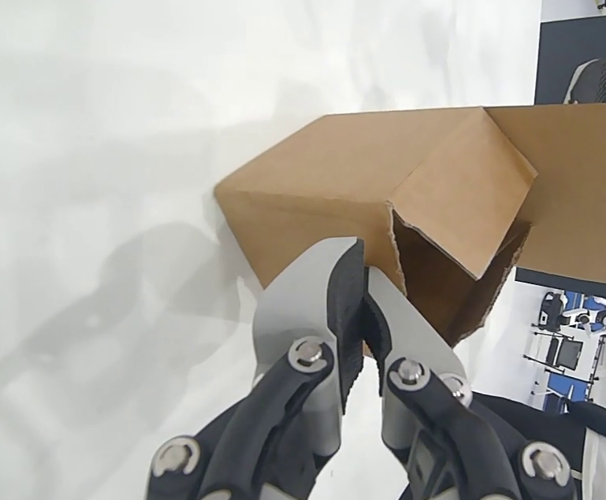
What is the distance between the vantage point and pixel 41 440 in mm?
118

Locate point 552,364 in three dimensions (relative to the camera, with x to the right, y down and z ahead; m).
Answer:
(3.728, 1.713, 5.068)

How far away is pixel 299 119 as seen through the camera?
7.19 inches

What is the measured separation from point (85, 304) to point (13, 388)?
1.16 inches

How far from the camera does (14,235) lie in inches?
4.31

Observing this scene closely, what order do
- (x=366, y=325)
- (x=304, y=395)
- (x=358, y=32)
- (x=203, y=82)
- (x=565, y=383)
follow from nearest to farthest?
(x=304, y=395), (x=366, y=325), (x=203, y=82), (x=358, y=32), (x=565, y=383)

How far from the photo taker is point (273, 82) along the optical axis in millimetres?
169

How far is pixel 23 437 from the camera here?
0.115 meters

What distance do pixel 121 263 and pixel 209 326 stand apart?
45 mm

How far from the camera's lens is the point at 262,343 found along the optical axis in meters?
0.090

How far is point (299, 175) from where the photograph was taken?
0.137 meters

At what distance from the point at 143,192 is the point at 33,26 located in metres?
0.051

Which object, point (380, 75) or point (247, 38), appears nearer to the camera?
point (247, 38)

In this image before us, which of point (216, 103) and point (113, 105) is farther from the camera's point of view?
point (216, 103)

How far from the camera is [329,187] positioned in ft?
0.400

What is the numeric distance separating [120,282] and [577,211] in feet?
0.567

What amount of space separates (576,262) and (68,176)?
19.2 centimetres

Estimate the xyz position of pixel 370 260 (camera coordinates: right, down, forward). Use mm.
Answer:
(22, 3, 121)

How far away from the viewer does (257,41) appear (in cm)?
16.0

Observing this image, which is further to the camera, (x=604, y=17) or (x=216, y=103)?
(x=604, y=17)

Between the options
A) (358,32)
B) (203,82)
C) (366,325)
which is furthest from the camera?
(358,32)

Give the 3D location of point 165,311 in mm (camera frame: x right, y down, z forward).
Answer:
(-50, 23, 145)

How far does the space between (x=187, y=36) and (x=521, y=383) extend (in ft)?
20.590
